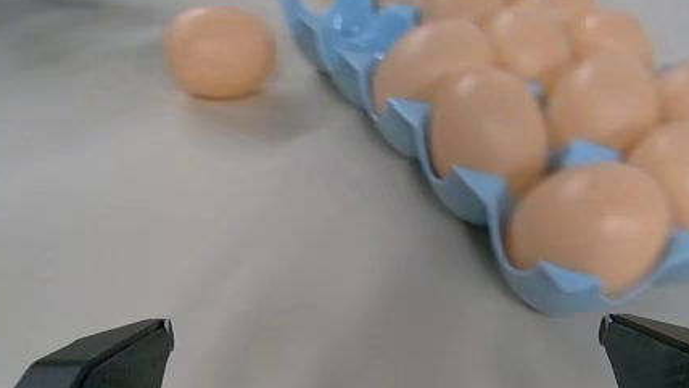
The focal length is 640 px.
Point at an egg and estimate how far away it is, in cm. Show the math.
Pixel: (599, 218)
Edge pixels: (521, 201), (666, 243)
Span in the image = √((666 − 521)² + (243 − 201)²) = 151 px
Actual span ≈ 4.3 cm
Depth = focal length × actual span ÷ span in the image = 640 × 4.3 ÷ 151 = 18.2 cm
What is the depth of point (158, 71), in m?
0.308
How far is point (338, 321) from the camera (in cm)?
19.7
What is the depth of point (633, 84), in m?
0.222
